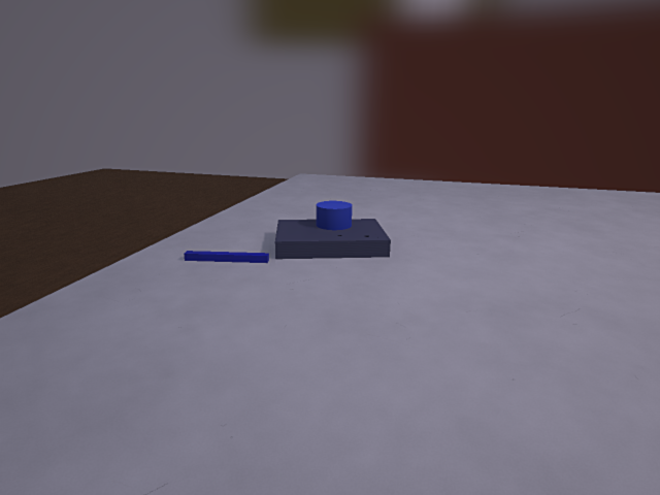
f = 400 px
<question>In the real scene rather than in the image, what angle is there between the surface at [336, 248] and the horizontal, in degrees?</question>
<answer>90</answer>
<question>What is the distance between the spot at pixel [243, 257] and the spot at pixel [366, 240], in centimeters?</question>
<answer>12.6</answer>
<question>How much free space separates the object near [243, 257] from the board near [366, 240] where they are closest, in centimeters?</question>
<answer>0.7</answer>
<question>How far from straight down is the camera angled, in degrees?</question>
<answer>71</answer>
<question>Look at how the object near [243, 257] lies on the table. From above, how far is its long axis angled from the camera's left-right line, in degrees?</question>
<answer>3</answer>
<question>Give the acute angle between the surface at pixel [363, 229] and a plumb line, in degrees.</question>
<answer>90</answer>
